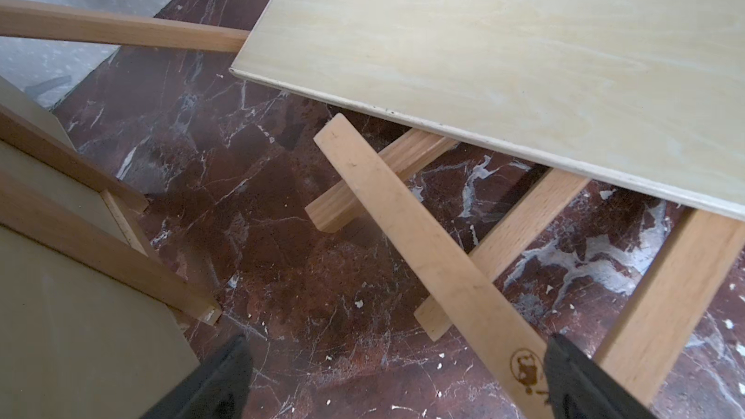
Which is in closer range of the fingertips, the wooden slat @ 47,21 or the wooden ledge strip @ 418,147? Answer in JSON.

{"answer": "wooden ledge strip"}

